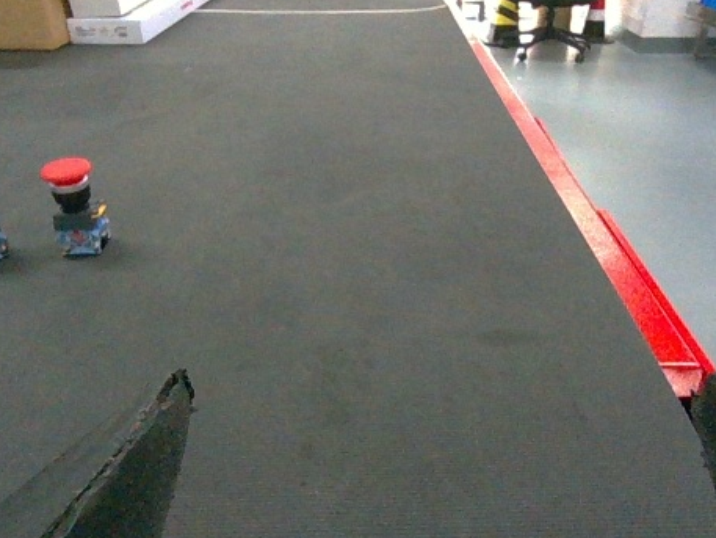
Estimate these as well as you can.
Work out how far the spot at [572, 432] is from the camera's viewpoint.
37.5 cm

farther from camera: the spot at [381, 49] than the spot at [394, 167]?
Yes

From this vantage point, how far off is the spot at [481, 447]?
36.6 cm

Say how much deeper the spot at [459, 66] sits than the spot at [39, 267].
51.2 cm

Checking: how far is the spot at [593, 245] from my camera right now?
55.7 cm

